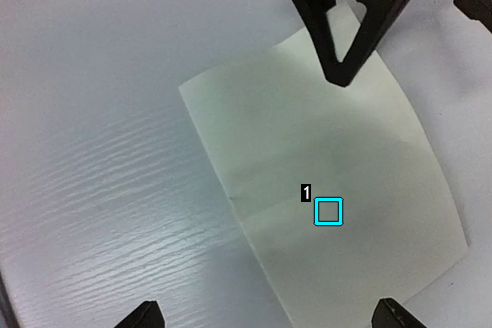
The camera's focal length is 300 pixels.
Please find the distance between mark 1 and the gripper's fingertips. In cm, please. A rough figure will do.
9 centimetres
